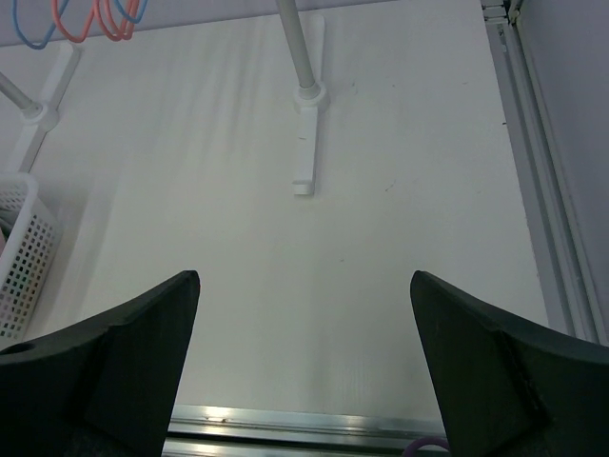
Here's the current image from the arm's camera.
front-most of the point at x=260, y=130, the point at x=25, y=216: the point at x=25, y=216
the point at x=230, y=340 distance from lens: 47.4 cm
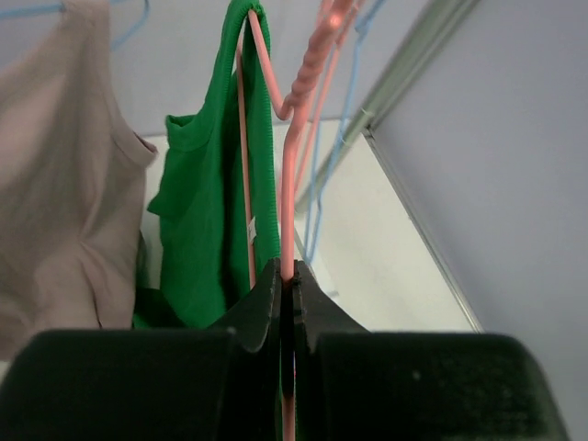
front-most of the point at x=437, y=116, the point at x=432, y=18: the point at x=432, y=18
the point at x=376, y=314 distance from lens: 69.4 cm
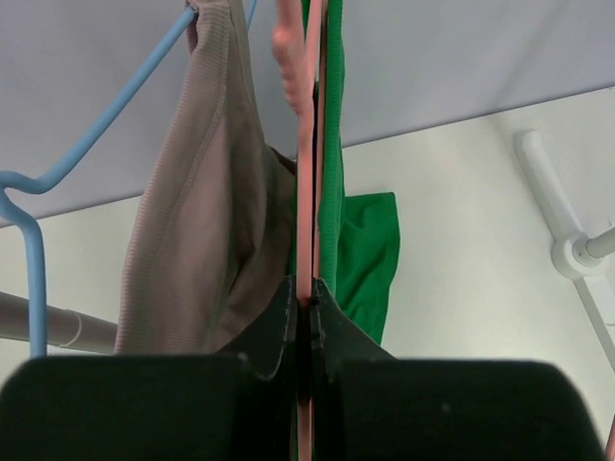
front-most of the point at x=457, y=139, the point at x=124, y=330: the point at x=124, y=330
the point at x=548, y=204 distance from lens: 52.3 cm
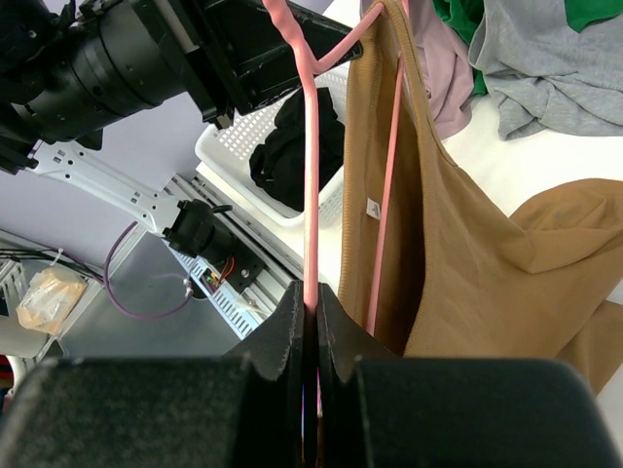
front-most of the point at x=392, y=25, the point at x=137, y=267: the point at x=392, y=25
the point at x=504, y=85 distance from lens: 51.2 cm
